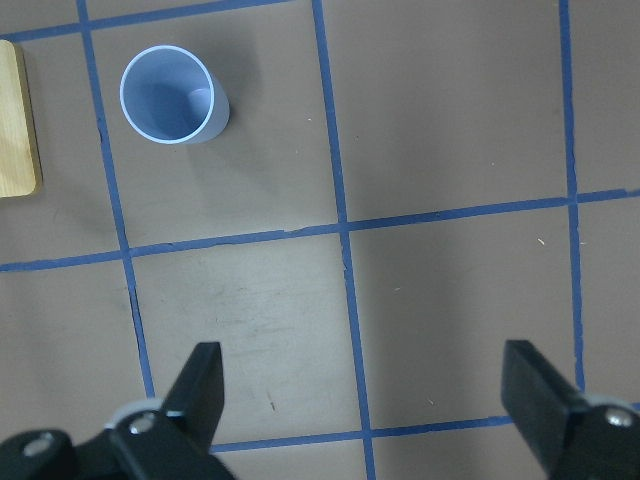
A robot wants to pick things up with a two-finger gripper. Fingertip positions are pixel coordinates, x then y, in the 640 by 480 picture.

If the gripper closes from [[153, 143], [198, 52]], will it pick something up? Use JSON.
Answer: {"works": true}

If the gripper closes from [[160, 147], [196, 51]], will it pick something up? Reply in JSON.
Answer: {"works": true}

